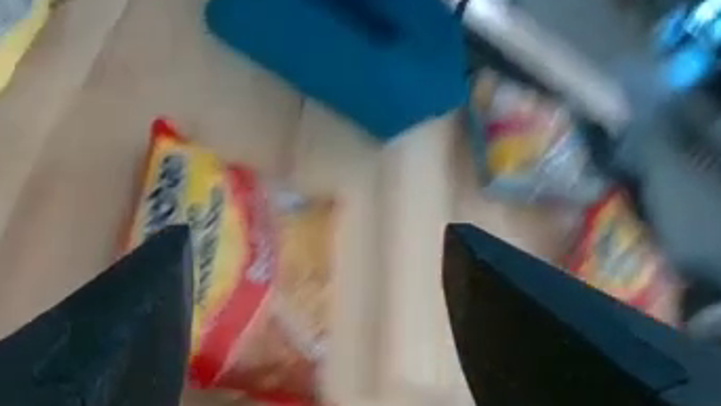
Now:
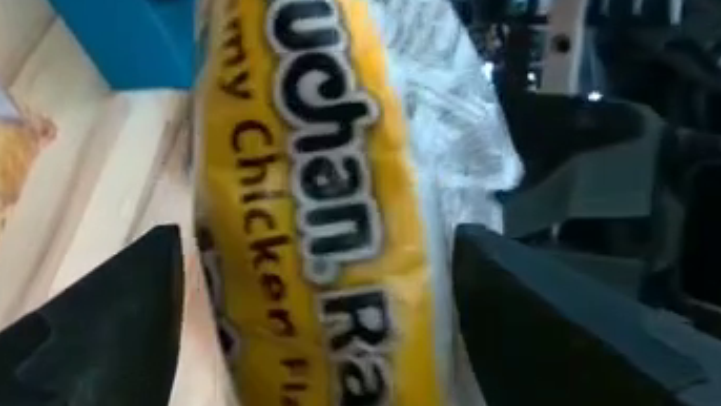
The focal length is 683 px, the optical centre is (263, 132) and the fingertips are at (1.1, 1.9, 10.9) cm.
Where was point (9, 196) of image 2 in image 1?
[323, 276]
